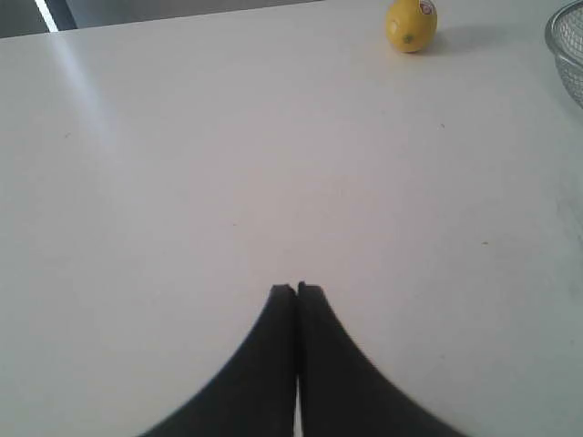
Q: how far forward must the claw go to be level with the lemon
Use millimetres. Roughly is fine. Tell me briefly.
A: Still 402 millimetres.
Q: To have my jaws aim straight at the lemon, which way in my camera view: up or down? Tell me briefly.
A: Direction: up.
